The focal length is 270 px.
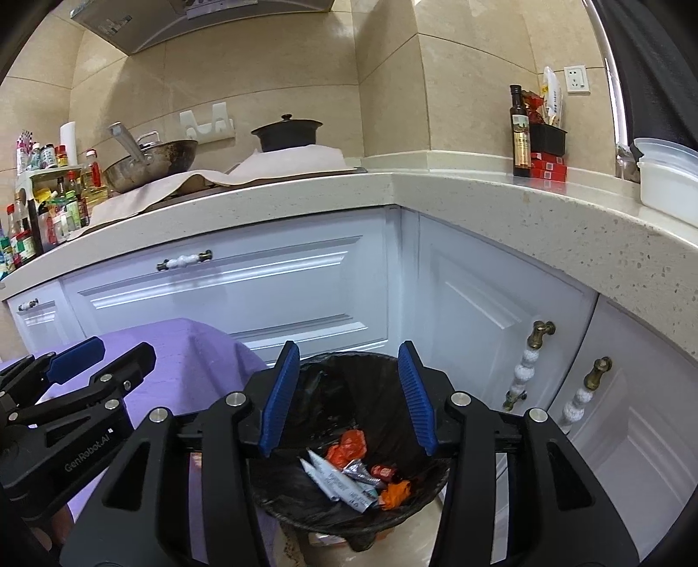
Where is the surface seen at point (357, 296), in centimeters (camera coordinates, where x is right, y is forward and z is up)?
(1.6, 56.7, -3.2)

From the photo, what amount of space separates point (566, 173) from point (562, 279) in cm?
64.2

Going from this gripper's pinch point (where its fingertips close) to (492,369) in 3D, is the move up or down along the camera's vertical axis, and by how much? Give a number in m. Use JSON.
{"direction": "down", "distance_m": 0.080}

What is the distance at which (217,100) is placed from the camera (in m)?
0.753

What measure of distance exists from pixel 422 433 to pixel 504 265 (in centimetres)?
25.0

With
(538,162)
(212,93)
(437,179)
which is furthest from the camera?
(212,93)

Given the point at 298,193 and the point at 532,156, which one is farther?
the point at 532,156

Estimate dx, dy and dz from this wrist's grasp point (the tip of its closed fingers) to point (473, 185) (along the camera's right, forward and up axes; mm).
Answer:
(131, 125, 139)

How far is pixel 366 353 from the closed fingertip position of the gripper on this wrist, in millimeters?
279

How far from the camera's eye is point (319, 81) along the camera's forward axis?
2.692ft

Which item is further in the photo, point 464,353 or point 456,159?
point 456,159

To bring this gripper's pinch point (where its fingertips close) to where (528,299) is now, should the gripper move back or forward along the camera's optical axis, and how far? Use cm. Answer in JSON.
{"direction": "forward", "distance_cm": 10.5}

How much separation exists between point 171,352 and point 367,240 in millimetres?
395

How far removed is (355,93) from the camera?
2.854 ft

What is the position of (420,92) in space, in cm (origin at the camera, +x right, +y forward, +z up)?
(16.6, 50.1, 44.4)

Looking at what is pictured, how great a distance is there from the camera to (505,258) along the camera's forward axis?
260 millimetres

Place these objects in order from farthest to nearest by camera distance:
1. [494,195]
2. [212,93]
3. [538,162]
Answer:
[212,93], [538,162], [494,195]

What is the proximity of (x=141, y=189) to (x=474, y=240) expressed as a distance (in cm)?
72.1

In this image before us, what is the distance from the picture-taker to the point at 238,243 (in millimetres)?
452

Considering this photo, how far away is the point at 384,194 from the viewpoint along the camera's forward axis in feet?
1.543

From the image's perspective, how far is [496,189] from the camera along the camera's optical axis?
0.221 m

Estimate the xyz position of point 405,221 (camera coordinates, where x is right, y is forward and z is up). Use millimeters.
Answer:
(108, 505, 116)

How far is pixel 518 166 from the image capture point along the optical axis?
0.502 metres

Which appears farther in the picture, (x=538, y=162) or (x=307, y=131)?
(x=307, y=131)

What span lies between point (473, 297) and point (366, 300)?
273mm

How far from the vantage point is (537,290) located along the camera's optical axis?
0.219 metres

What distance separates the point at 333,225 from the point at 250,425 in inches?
17.43
